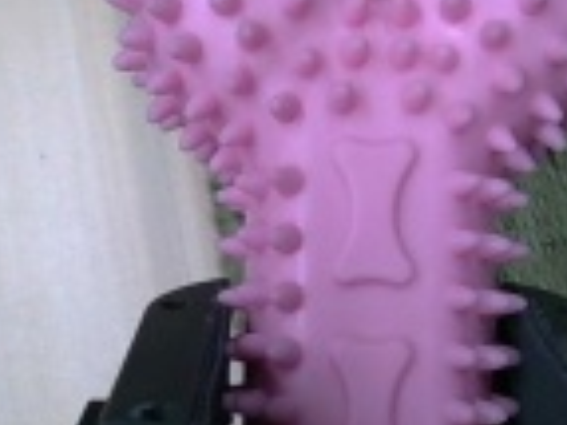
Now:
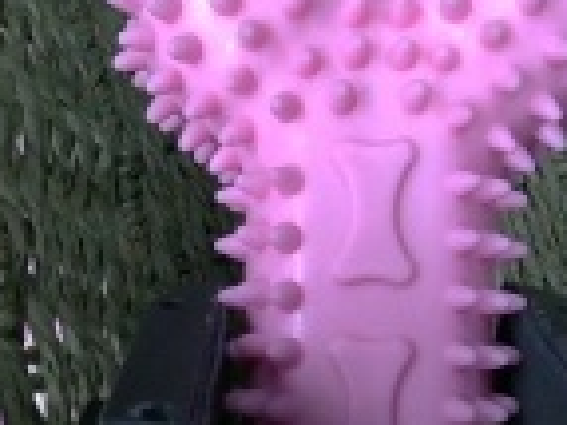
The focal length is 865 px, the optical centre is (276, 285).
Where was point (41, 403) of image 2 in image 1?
hidden
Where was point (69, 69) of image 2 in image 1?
hidden
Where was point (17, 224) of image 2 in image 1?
hidden
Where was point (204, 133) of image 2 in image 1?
on the gripper
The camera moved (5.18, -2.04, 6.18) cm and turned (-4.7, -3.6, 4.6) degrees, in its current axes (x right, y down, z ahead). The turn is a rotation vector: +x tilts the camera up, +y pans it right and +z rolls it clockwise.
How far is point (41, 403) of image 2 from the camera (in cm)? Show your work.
Same point in image 1: hidden, so can't triangulate
Estimated depth ≈ 10.3 cm
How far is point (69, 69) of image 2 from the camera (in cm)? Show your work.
Same point in image 1: hidden, so can't triangulate
Estimated depth ≈ 17.2 cm
